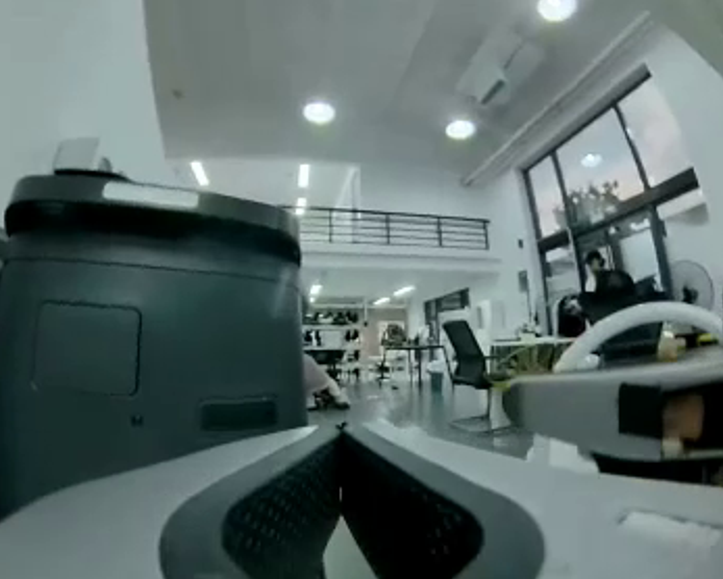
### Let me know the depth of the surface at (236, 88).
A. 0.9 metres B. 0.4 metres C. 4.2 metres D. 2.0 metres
C

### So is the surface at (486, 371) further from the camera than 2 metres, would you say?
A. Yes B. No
A

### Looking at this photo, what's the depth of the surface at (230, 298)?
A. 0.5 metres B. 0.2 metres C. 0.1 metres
A

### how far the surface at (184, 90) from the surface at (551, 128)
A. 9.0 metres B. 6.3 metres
B

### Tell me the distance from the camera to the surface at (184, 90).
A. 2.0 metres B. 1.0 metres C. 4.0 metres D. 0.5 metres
C

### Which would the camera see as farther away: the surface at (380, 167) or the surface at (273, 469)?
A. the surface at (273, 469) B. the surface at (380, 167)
B

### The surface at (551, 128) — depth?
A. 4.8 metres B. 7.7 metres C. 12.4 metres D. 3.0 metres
A

